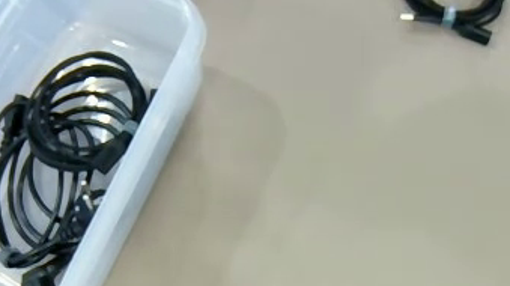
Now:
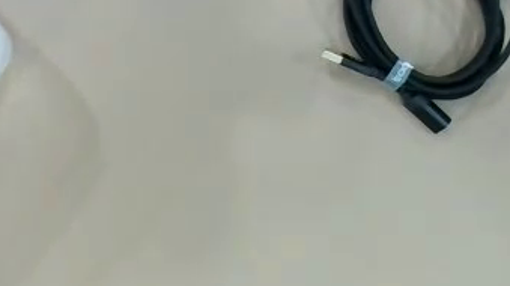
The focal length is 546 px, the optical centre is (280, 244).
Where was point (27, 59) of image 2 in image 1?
[213, 75]
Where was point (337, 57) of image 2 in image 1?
[410, 16]
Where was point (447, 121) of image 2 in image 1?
[489, 34]
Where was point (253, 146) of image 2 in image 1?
[380, 85]
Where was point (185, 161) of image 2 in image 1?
[341, 106]
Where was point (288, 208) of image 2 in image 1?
[416, 115]
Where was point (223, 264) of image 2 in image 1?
[388, 162]
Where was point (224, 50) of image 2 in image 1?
[341, 35]
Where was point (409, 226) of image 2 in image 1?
[495, 105]
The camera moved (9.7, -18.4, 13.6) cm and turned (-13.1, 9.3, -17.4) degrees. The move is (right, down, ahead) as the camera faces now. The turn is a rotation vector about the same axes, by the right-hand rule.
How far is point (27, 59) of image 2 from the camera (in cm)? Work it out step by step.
Match in image 1: (213, 75)
Lens distortion: too large to triangulate
Estimated depth ≈ 33.2 cm
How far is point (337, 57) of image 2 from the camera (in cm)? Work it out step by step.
Match in image 1: (410, 16)
Lens distortion: too large to triangulate
Estimated depth ≈ 33.4 cm
